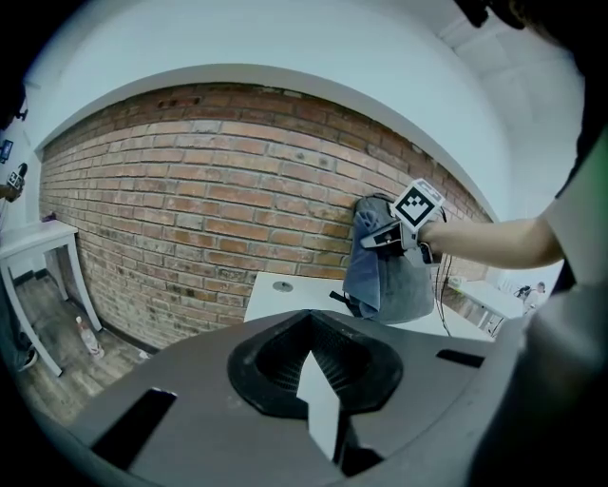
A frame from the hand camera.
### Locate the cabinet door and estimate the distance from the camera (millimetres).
not in the image

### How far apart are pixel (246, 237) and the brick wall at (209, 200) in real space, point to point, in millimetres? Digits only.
187

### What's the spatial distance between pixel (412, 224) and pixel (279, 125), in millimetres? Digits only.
515

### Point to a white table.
(275, 299)

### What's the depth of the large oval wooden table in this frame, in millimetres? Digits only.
no large oval wooden table in view

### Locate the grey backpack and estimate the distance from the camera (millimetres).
(414, 284), 322 mm

